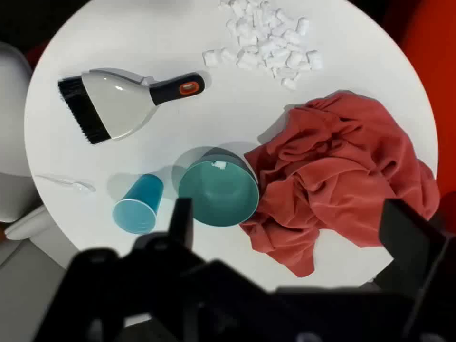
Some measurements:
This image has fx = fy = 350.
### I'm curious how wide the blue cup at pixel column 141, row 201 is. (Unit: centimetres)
7.5

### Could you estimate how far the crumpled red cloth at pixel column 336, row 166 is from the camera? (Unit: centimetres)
62.9

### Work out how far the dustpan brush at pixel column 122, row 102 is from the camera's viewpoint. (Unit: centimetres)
67.3

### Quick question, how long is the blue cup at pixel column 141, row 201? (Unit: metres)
0.129

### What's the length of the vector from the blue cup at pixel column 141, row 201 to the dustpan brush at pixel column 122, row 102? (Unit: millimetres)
198

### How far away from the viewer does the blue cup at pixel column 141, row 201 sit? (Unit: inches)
27.5

